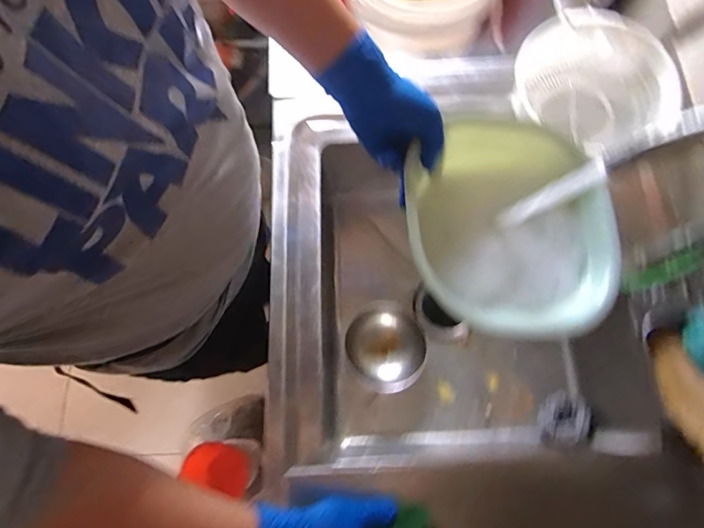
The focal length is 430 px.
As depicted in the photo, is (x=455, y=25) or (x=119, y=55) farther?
(x=455, y=25)

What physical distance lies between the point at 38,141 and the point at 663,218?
699mm

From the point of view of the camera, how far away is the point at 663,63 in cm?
59.0

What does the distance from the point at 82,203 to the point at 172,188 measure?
0.081m

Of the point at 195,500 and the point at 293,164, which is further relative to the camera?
the point at 293,164

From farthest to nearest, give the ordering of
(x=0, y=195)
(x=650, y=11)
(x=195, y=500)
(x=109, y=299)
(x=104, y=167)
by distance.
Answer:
(x=650, y=11) → (x=195, y=500) → (x=109, y=299) → (x=104, y=167) → (x=0, y=195)

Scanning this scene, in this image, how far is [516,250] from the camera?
485 millimetres

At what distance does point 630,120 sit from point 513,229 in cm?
33.3

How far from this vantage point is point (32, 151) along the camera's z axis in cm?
18.3

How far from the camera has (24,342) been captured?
11.49 inches

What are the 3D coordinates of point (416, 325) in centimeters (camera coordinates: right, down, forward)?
(10.8, 10.4, 71.7)

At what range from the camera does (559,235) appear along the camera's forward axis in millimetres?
487

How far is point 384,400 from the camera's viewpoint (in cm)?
72.2

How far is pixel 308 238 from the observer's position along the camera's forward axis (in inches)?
23.92

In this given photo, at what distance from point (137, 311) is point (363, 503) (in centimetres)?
28.3

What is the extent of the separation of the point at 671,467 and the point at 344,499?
0.391 meters

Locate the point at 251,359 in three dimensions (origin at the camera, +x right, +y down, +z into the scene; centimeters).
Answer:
(-21.6, 20.5, 91.5)

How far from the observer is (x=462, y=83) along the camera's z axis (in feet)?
2.256

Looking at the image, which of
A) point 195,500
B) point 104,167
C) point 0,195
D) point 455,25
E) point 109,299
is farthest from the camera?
point 455,25

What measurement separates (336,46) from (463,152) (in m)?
0.193

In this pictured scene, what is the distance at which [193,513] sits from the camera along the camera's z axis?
32.5 cm

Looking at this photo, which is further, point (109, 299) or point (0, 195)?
point (109, 299)

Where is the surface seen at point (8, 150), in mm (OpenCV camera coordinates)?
(-141, -46, 175)
